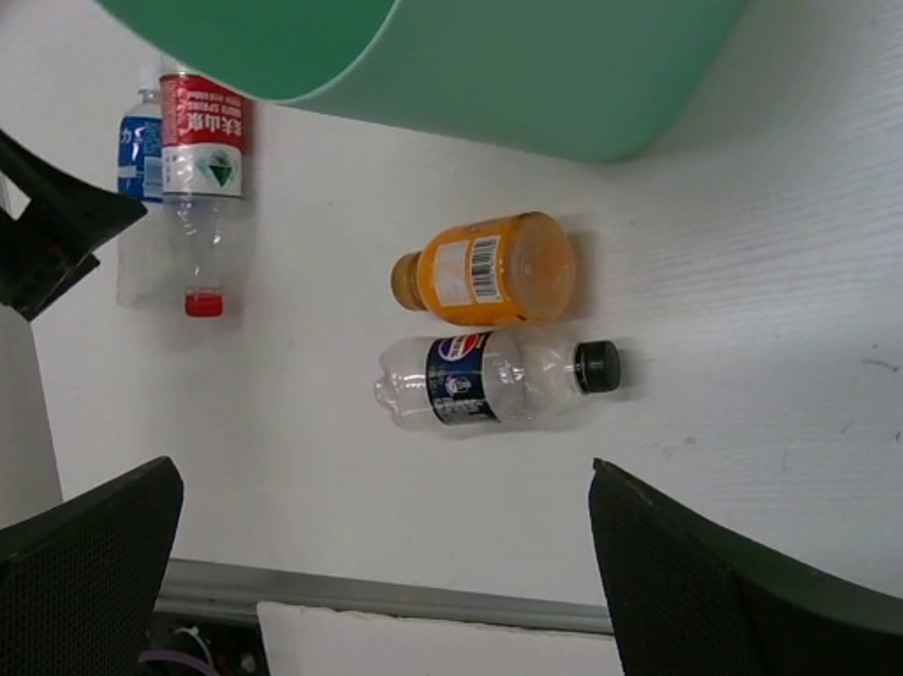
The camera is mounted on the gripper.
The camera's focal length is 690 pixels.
What is the longest measurement of the orange-bodied bottle? Roughly is fine.
Answer:
I'd say 123 mm.
Determine the physical width of the orange-bodied bottle. Roughly is fine.
Answer:
About 59 mm across.
What's the distance from my viewpoint to the orange-bodied bottle? Roughly is fine.
Answer:
Estimated at 377 mm.
